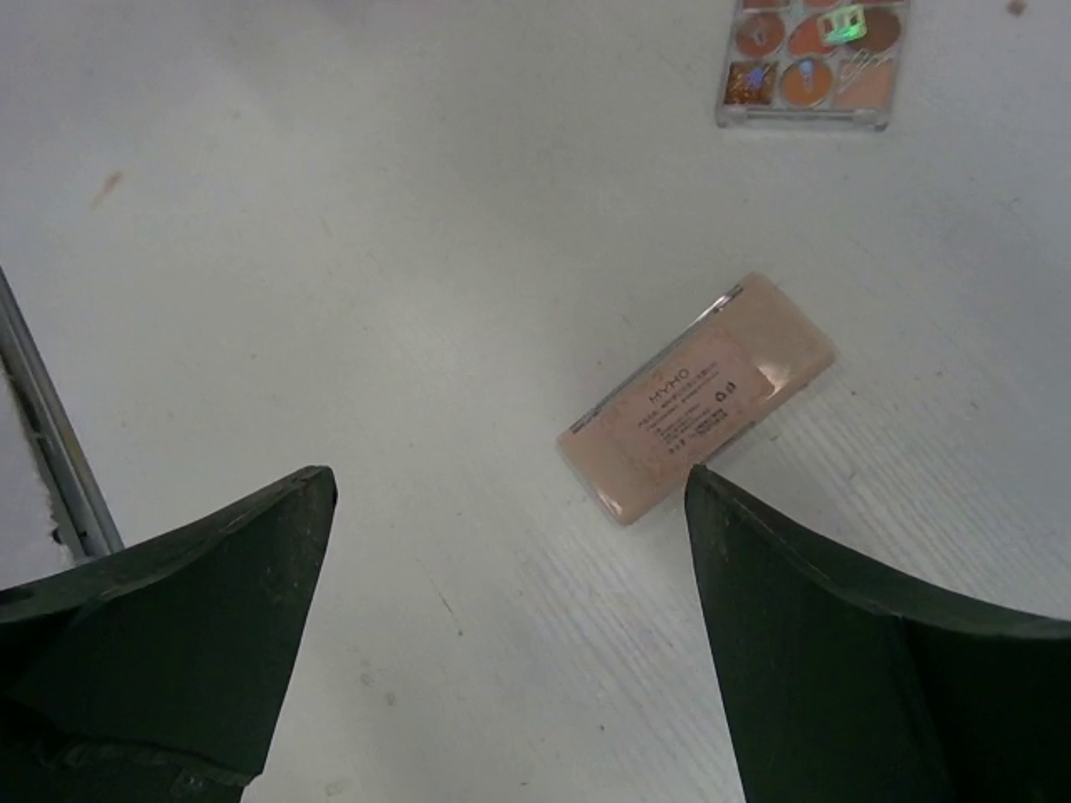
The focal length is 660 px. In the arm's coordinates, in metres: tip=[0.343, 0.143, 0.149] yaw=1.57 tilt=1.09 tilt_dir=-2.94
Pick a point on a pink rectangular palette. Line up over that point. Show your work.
Pink rectangular palette: at (698, 400)
Where the gripper would land: (626, 500)
Gap right in the picture ~ 0.030 m
Gap up in the picture ~ 0.038 m
Picture right, in the arm's axes = (cos(yaw), sin(yaw)) = (cos(1.57), sin(1.57)) = (0.001, 1.000)
Picture up, in the arm's axes = (-sin(yaw), cos(yaw)) = (-1.000, 0.001)
Move = gap right * picture right + gap up * picture up = 0.030 * (0.001, 1.000) + 0.038 * (-1.000, 0.001) = (-0.038, 0.030) m
Target = tip + move = (0.343, 0.143) + (-0.038, 0.030) = (0.305, 0.173) m
Length of the move = sqrt((-0.038)**2 + 0.030**2) = 0.048 m
Lined up to begin with (within 0.02 m)? 0.048 >= 0.02, so no
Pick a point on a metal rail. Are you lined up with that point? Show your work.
Metal rail: at (51, 435)
Where the gripper would land: (626, 500)
Gap right in the picture ~ -0.372 m
Gap up in the picture ~ 0.040 m
Picture right, in the arm's axes = (cos(yaw), sin(yaw)) = (cos(1.57), sin(1.57)) = (0.001, 1.000)
Picture up, in the arm's axes = (-sin(yaw), cos(yaw)) = (-1.000, 0.001)
Move = gap right * picture right + gap up * picture up = -0.372 * (0.001, 1.000) + 0.040 * (-1.000, 0.001) = (-0.040, -0.372) m
Target = tip + move = (0.343, 0.143) + (-0.040, -0.372) = (0.303, -0.229) m
Length of the move = sqrt((-0.040)**2 + (-0.372)**2) = 0.374 m
Lined up (within 0.02 m)? 0.374 >= 0.02, so no
